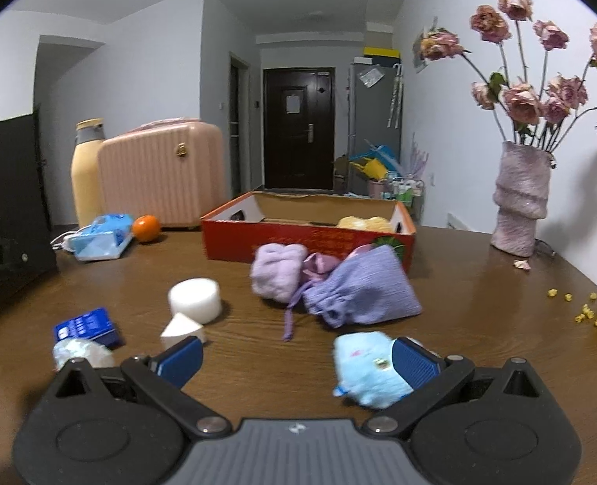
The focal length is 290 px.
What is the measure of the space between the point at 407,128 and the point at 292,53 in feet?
9.02

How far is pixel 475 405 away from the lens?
5.3 cm

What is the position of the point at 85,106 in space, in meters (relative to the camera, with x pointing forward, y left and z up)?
(2.562, 2.579, 1.745)

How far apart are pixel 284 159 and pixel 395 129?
92.74 inches

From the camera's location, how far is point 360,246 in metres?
0.37

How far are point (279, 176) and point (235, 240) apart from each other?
15.097 ft

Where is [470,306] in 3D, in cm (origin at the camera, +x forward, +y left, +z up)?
(33.4, -23.0, -8.1)

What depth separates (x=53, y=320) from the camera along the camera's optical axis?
287 millimetres

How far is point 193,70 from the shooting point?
2369mm

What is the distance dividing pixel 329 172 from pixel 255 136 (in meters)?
1.35

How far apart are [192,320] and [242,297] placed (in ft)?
0.27

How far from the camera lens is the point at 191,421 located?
5.3cm

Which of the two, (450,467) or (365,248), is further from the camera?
(365,248)

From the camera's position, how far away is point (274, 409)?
0.20 metres

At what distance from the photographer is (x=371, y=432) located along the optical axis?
51 mm

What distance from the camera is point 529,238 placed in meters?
0.48

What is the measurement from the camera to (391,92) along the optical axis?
2643 mm

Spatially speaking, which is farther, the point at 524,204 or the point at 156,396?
the point at 524,204

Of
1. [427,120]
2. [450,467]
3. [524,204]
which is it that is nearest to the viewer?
[450,467]

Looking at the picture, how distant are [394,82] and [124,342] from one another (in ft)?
10.38

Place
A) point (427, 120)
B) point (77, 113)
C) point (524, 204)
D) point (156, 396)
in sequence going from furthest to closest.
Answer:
1. point (77, 113)
2. point (427, 120)
3. point (524, 204)
4. point (156, 396)

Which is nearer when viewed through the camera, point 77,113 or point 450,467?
point 450,467

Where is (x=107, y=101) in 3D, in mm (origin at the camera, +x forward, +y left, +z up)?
(2528, 2159, 1676)
